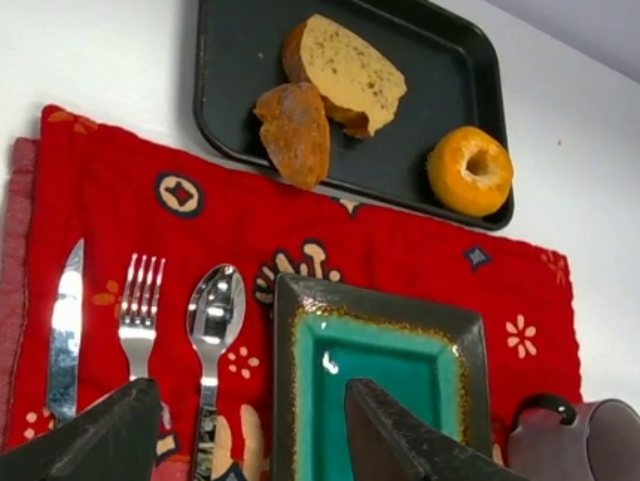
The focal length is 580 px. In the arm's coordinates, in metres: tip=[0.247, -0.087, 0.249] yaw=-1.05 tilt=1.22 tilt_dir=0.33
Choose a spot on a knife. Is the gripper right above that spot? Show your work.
Knife: at (67, 309)
Where the gripper would land: (82, 449)
Error right in the picture ≈ -0.017 m
Error up in the picture ≈ 0.085 m
Picture right, in the arm's axes = (cos(yaw), sin(yaw)) = (cos(-1.05), sin(-1.05)) = (0.498, -0.867)
Picture up, in the arm's axes = (-sin(yaw), cos(yaw)) = (0.867, 0.498)
Move = error right · picture right + error up · picture up = -0.017 · (0.498, -0.867) + 0.085 · (0.867, 0.498) = (0.065, 0.057) m
Target = tip + move = (0.247, -0.087) + (0.065, 0.057) = (0.312, -0.030) m
Distance to move = √(0.065² + 0.057²) = 0.086 m
Lined up (within 0.02 m)? 0.086 ≥ 0.02, so no
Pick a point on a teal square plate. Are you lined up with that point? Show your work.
Teal square plate: at (338, 331)
Where the gripper would land: (82, 449)
Error right in the picture ≈ 0.181 m
Error up in the picture ≈ 0.094 m
Picture right, in the arm's axes = (cos(yaw), sin(yaw)) = (cos(-1.05), sin(-1.05)) = (0.498, -0.867)
Picture up, in the arm's axes = (-sin(yaw), cos(yaw)) = (0.867, 0.498)
Move = error right · picture right + error up · picture up = 0.181 · (0.498, -0.867) + 0.094 · (0.867, 0.498) = (0.172, -0.110) m
Target = tip + move = (0.247, -0.087) + (0.172, -0.110) = (0.419, -0.197) m
Distance to move = √(0.172² + (-0.110)²) = 0.204 m
Lined up (within 0.02 m)? 0.204 ≥ 0.02, so no
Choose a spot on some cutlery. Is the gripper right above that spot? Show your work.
Cutlery: at (216, 307)
Where the gripper would land: (82, 449)
Error right in the picture ≈ 0.077 m
Error up in the picture ≈ 0.096 m
Picture right, in the arm's axes = (cos(yaw), sin(yaw)) = (cos(-1.05), sin(-1.05)) = (0.498, -0.867)
Picture up, in the arm's axes = (-sin(yaw), cos(yaw)) = (0.867, 0.498)
Move = error right · picture right + error up · picture up = 0.077 · (0.498, -0.867) + 0.096 · (0.867, 0.498) = (0.122, -0.019) m
Target = tip + move = (0.247, -0.087) + (0.122, -0.019) = (0.369, -0.106) m
Distance to move = √(0.122² + (-0.019)²) = 0.123 m
Lined up (within 0.02 m)? 0.123 ≥ 0.02, so no
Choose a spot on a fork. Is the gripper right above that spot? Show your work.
Fork: at (143, 282)
Where the gripper would land: (82, 449)
Error right in the picture ≈ 0.028 m
Error up in the picture ≈ 0.109 m
Picture right, in the arm's axes = (cos(yaw), sin(yaw)) = (cos(-1.05), sin(-1.05)) = (0.498, -0.867)
Picture up, in the arm's axes = (-sin(yaw), cos(yaw)) = (0.867, 0.498)
Move = error right · picture right + error up · picture up = 0.028 · (0.498, -0.867) + 0.109 · (0.867, 0.498) = (0.108, 0.030) m
Target = tip + move = (0.247, -0.087) + (0.108, 0.030) = (0.355, -0.057) m
Distance to move = √(0.108² + 0.030²) = 0.112 m
Lined up (within 0.02 m)? 0.112 ≥ 0.02, so no
